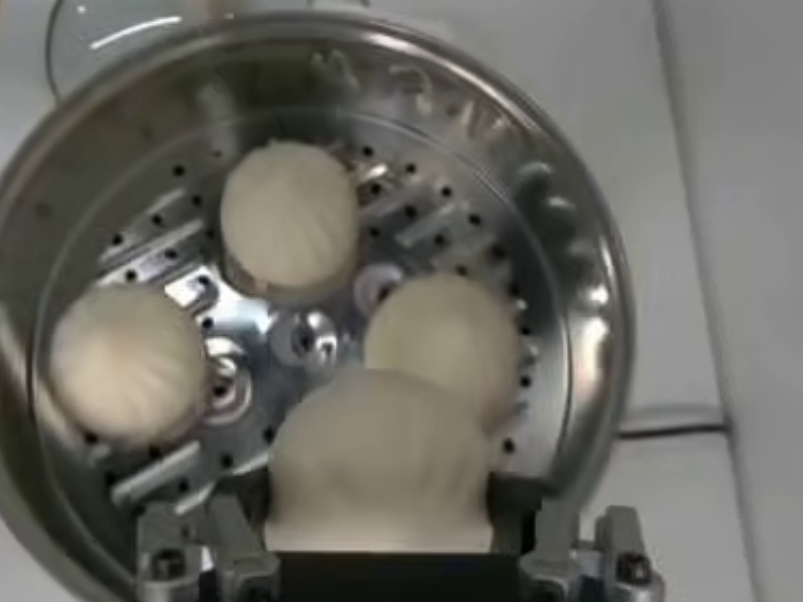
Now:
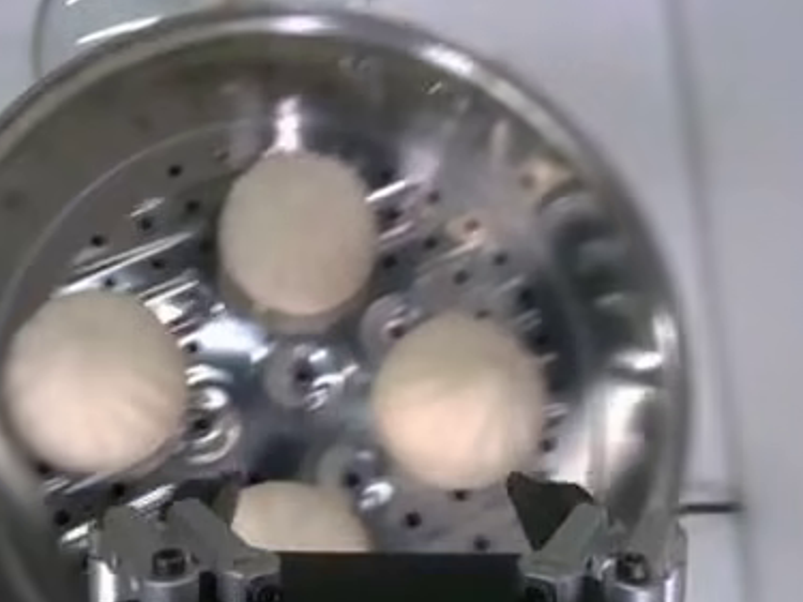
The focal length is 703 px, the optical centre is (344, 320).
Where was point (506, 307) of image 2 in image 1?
[481, 262]
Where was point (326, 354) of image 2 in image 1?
[324, 318]
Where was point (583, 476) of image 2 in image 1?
[559, 405]
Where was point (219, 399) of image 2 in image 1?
[233, 366]
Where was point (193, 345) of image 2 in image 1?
[208, 322]
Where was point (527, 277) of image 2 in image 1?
[498, 234]
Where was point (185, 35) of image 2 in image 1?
[172, 52]
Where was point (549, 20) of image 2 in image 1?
out of view
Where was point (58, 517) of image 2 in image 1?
[107, 476]
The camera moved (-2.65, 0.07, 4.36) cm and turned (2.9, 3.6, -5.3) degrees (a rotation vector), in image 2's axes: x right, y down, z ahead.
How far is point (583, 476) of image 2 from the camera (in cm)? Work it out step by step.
Match in image 1: (559, 405)
Lens distortion: small
Without the rotation = (559, 405) rotated by (-2.9, -3.6, 5.3) degrees = (503, 457)
Disparity in x = 503 - 583 = -80 px
Pixels from centre = 503 - 344 = 159 px
Depth = (focal length · move right - pixels from centre · move ahead) / disparity = (703 · (-2.65) - 159 · 4.36) / (-80) = (-1862.95 - 693.24) / (-80) = -2556.19 / (-80) = 32.0 cm
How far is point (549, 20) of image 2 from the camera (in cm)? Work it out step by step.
Match in image 1: out of view, so can't triangulate
Depth by eye ≈ 62.6 cm
